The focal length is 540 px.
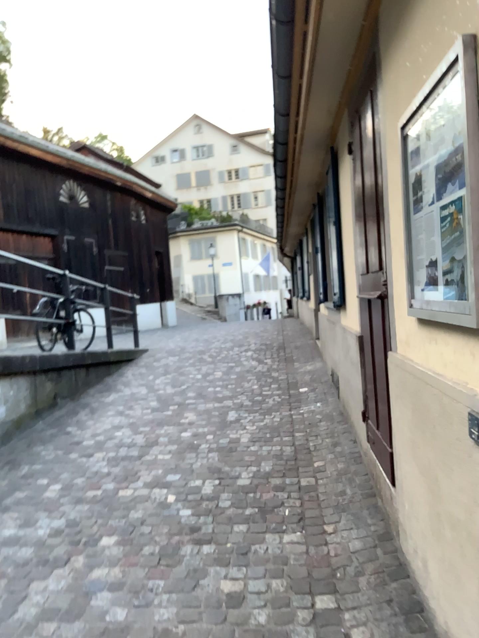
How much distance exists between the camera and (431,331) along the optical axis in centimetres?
186

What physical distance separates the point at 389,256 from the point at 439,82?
0.99 m

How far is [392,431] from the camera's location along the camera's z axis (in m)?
2.58

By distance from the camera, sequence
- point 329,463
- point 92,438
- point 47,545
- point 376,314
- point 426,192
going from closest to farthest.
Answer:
point 426,192, point 47,545, point 376,314, point 329,463, point 92,438

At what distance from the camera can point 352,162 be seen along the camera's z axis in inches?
127

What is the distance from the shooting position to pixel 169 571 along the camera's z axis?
2562mm

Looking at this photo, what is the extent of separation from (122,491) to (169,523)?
596 millimetres

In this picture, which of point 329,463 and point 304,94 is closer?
point 304,94

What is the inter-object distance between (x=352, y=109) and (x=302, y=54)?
446 millimetres

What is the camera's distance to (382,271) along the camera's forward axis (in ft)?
10.1

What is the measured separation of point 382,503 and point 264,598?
3.14 feet

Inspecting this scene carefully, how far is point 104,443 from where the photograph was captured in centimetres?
443

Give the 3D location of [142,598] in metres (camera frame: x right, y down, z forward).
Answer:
(-0.42, 1.26, 2.37)

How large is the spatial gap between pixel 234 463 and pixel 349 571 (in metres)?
1.49

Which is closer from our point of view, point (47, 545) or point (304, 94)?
point (47, 545)

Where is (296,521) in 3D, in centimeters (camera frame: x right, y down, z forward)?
(32, 115, 294)

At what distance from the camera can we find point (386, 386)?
114 inches

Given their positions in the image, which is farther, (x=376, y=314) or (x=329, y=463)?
(x=329, y=463)

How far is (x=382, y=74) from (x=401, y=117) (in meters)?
0.51

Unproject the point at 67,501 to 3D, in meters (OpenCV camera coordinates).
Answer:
(-1.08, 1.20, 3.40)

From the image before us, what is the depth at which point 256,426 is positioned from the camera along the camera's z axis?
15.4 ft

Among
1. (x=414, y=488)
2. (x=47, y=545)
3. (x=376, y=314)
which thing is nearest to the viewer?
(x=414, y=488)

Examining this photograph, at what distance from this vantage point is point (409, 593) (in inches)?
86.3
